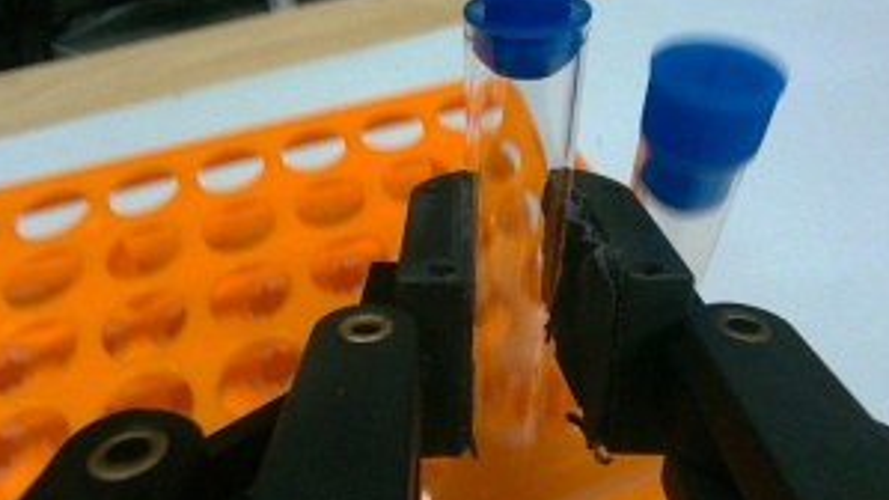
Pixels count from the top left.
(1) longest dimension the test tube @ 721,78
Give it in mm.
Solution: 26 millimetres
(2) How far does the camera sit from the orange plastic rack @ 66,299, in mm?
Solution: 144 millimetres
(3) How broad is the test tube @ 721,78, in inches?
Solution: 0.5 inches
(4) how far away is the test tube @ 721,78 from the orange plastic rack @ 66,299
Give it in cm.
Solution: 14.1 centimetres
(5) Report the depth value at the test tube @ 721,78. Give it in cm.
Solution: 7.9 centimetres
